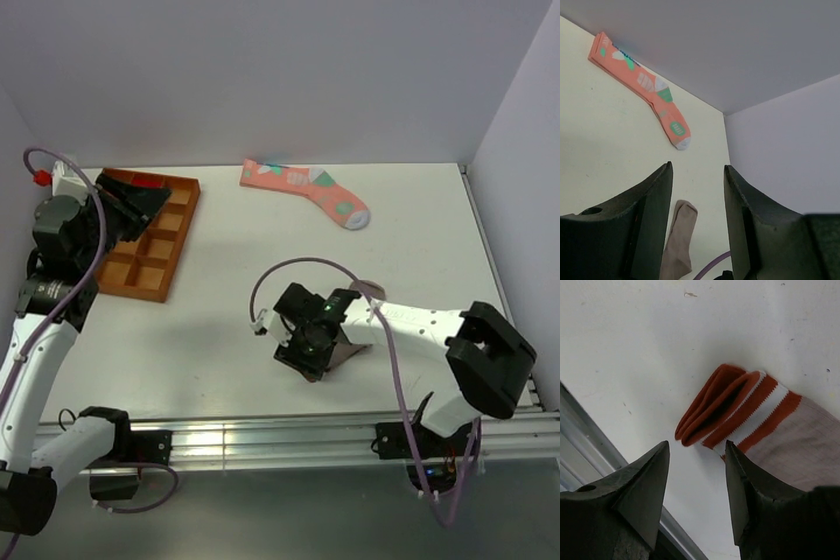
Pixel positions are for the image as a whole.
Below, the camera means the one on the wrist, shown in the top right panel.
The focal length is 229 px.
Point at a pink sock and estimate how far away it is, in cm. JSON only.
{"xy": [640, 79], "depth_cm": 62.1}
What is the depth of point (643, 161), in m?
0.572
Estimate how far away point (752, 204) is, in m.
0.083
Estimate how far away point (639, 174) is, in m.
0.550
